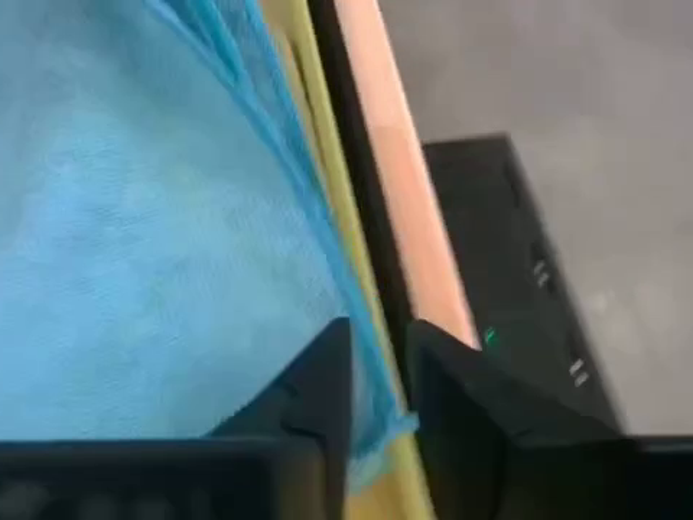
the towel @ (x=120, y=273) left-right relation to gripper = Left.
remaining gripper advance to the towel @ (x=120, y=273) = 4 cm.
